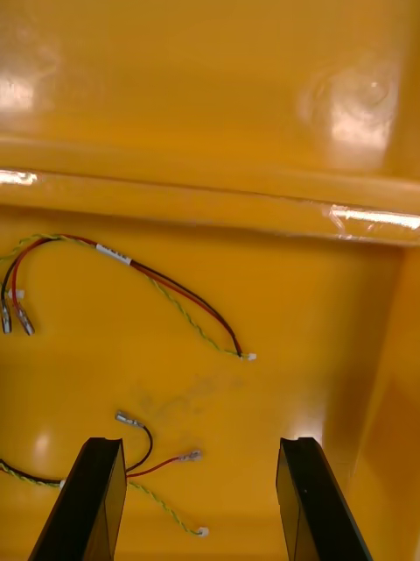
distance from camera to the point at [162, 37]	19.7 centimeters.
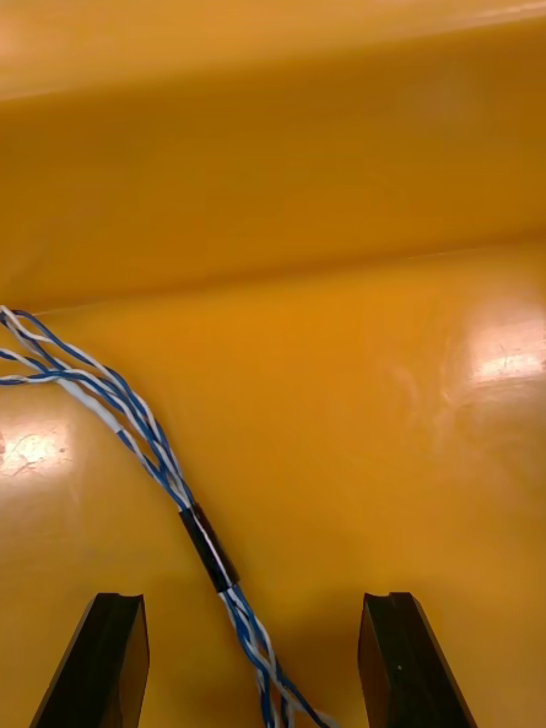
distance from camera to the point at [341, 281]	12.1 centimeters.
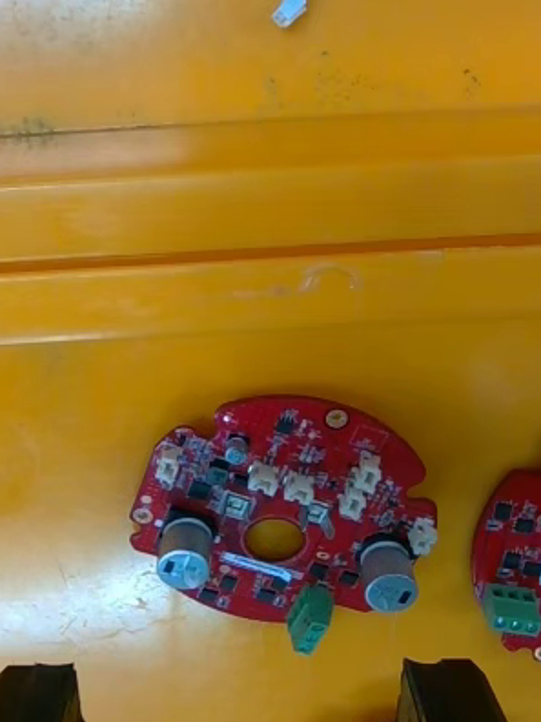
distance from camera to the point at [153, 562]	24.0 centimeters.
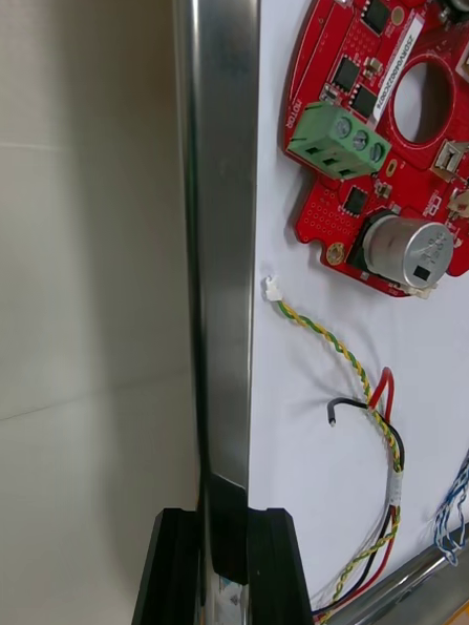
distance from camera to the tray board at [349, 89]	12.3 centimeters.
